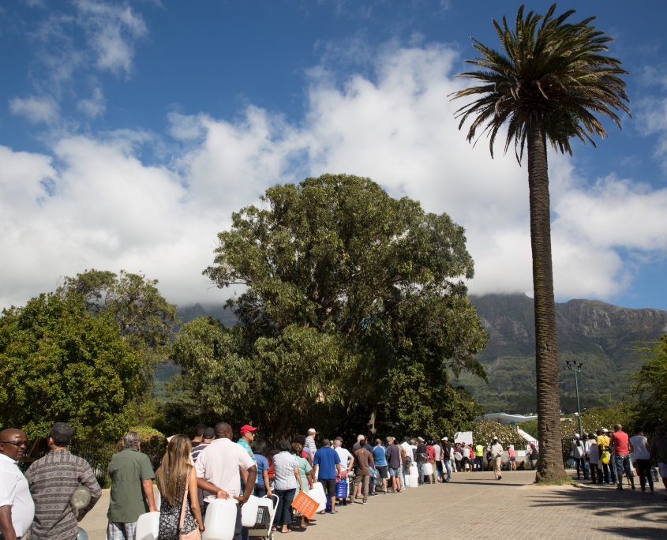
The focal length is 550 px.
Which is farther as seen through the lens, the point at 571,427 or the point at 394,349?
the point at 571,427

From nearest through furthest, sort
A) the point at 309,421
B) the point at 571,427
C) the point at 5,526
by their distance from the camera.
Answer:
1. the point at 5,526
2. the point at 309,421
3. the point at 571,427

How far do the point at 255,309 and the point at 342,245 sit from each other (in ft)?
16.4

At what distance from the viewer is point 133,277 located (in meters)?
39.5

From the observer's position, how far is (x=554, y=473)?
619 inches

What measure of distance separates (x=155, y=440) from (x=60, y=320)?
7.76 meters

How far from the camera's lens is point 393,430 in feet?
95.5

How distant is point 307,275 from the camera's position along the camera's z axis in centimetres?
2509

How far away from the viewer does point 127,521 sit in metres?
5.64

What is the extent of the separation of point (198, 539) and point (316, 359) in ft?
56.2

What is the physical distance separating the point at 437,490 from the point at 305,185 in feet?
51.2

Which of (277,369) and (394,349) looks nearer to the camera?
(277,369)

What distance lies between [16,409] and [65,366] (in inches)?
96.9

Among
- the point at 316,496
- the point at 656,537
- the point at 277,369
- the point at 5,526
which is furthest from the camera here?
the point at 277,369

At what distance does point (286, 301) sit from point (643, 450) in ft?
45.7

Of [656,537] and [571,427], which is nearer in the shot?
[656,537]

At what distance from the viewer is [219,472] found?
5.77 meters

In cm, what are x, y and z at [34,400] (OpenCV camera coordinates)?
(-1245, 544, 2292)

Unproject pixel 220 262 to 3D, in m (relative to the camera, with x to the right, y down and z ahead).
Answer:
(-5.01, -0.33, 24.47)

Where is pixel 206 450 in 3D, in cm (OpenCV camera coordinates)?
(-135, 192, 585)

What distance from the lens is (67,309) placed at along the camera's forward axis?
27.8 metres

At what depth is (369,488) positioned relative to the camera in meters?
15.6

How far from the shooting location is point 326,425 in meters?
27.1
